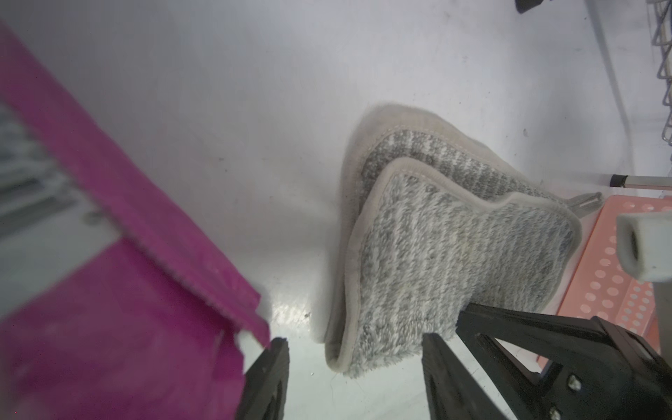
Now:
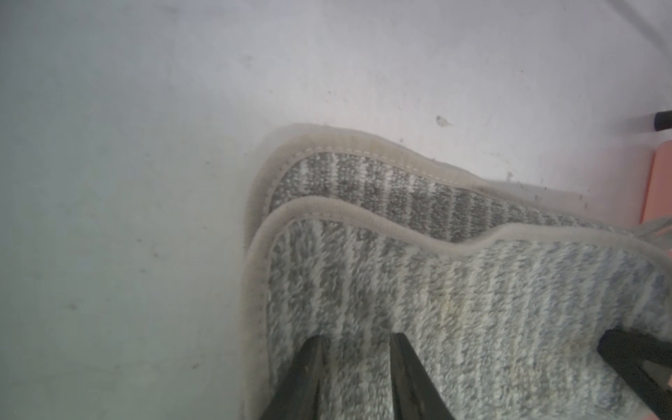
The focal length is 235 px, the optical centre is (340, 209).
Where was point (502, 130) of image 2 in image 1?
[541, 154]
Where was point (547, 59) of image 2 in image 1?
[570, 119]
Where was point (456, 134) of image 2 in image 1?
[523, 147]
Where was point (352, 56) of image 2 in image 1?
[499, 80]
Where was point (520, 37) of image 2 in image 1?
[564, 100]
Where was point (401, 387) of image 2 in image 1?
on the gripper
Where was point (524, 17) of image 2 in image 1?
[569, 89]
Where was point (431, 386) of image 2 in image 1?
on the gripper
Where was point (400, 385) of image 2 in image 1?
on the gripper
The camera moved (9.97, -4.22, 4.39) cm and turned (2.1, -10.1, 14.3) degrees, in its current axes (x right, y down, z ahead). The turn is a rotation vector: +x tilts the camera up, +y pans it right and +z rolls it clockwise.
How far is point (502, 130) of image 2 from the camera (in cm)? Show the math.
In image 1: (541, 154)
Lens distortion: small
Without the rotation = (541, 154) rotated by (-2.1, 10.1, -14.3) degrees = (598, 92)
Disparity in x = 598 − 502 = 96 px
Pixels from centre = 598 − 340 = 258 px
Depth = (focal length × move right − pixels from centre × move ahead) / disparity = (235 × 9.97 − 258 × 4.39) / 96 = (2342.95 − 1132.62) / 96 = 1210.33 / 96 = 12.6 cm
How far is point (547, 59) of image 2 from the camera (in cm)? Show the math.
In image 1: (570, 119)
Lens distortion: small, but non-square pixels can throw off triangulation
Depth by eye ≈ 13.4 cm
